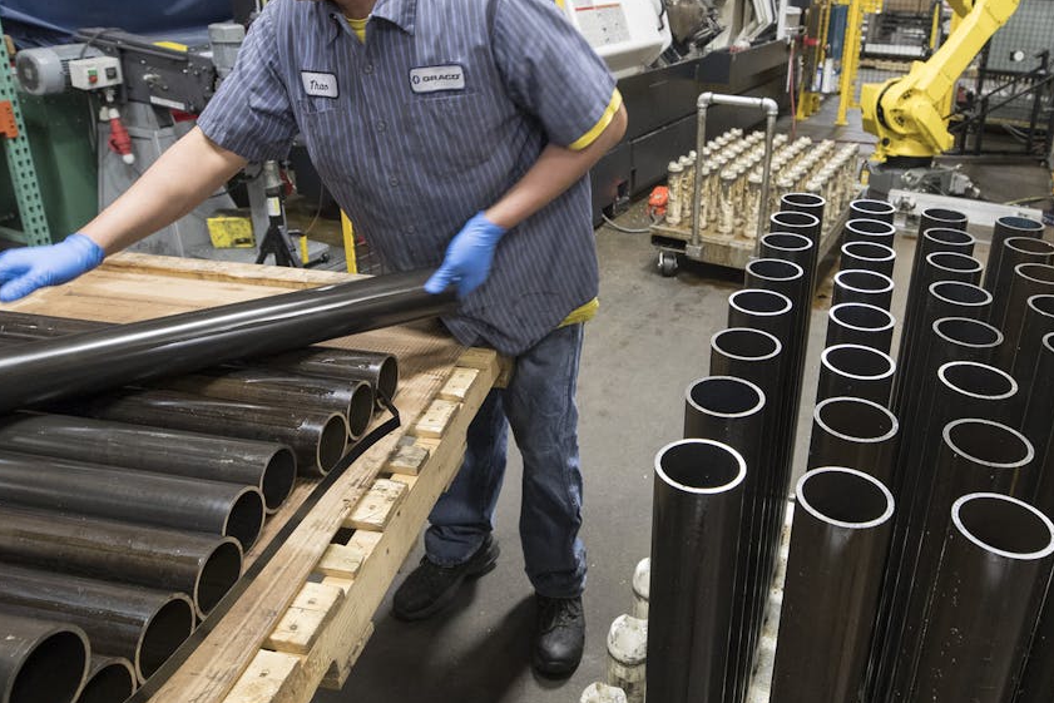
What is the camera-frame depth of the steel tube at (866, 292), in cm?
145.1
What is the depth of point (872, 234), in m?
1.723
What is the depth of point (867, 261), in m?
1.597
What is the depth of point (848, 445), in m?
0.973
